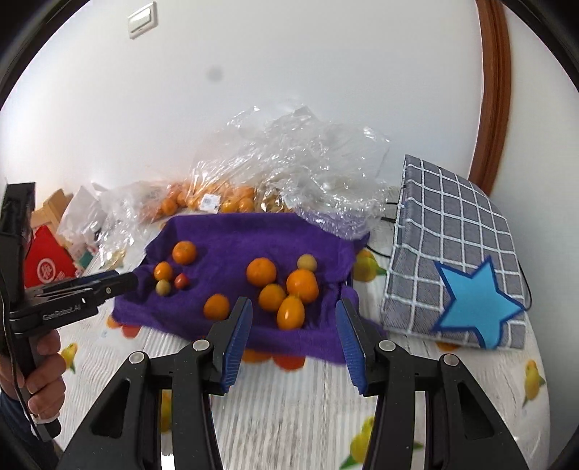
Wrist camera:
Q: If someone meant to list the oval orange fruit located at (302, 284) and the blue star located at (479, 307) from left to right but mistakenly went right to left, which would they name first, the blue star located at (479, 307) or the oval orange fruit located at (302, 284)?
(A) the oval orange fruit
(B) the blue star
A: B
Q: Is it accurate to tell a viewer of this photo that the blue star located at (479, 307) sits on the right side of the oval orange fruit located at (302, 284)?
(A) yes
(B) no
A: A
